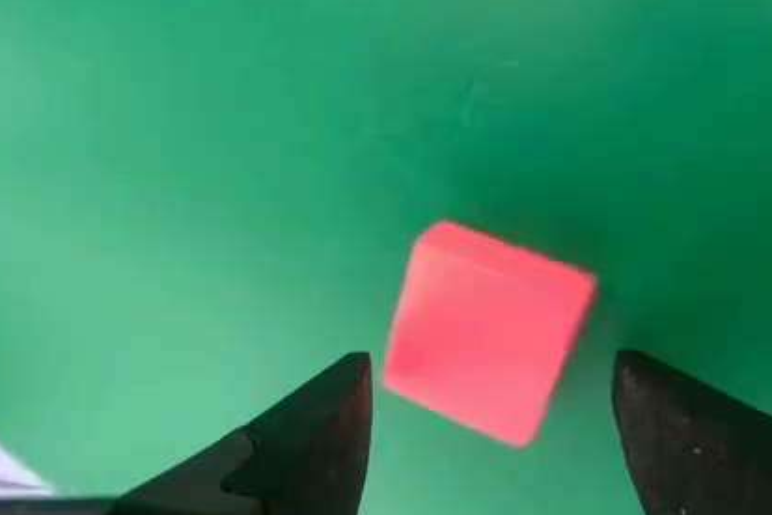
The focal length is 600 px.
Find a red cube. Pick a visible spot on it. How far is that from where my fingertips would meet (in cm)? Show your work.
Where the fingertips would meet: pixel (490, 374), depth ~ 10.9 cm
Red cube: pixel (485, 329), depth ~ 10.3 cm
Forward = object depth - fingertip depth = 10.3 - 10.9 = -0.6 cm
Right of the fingertips ~ -0.1 cm
Down from the fingertips ~ -0.9 cm
Straight-line distance = sqrt(forward**2 + right**2 + down**2) = sqrt((-0.6)**2 + (-0.1)**2 + (-0.9)**2) = 1.1 cm
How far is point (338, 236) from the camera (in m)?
0.131
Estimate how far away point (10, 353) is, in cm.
19.9
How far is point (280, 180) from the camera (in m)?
0.132
